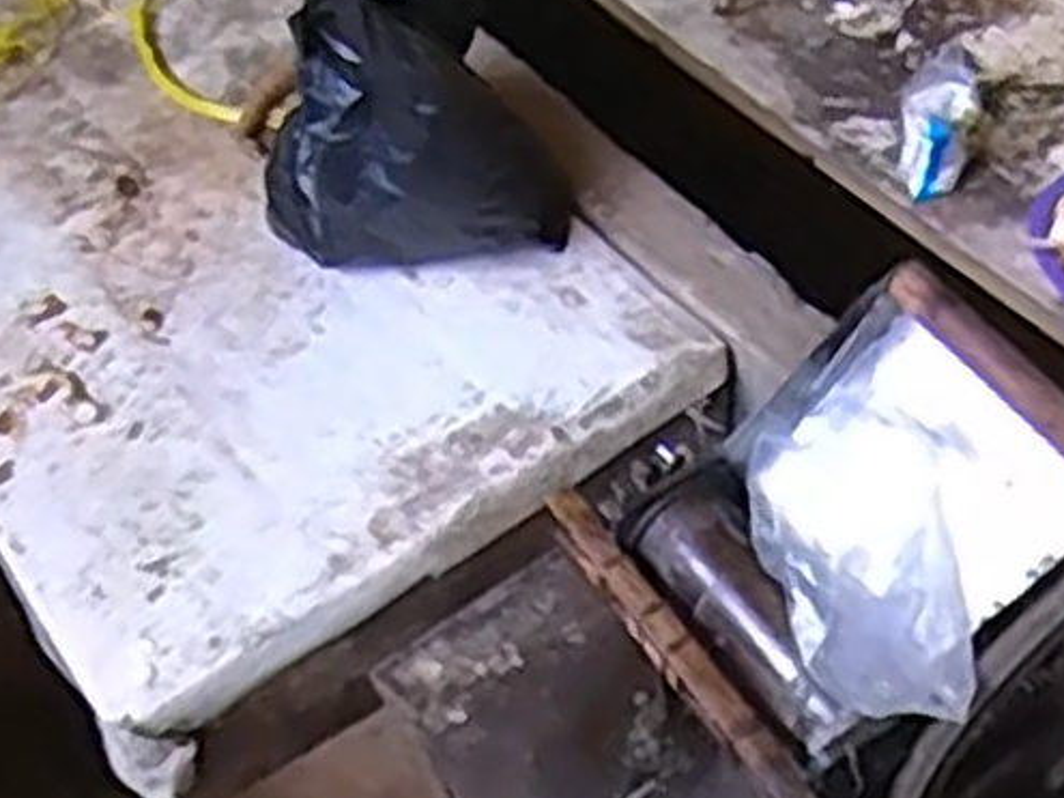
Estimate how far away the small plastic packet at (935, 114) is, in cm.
130.9
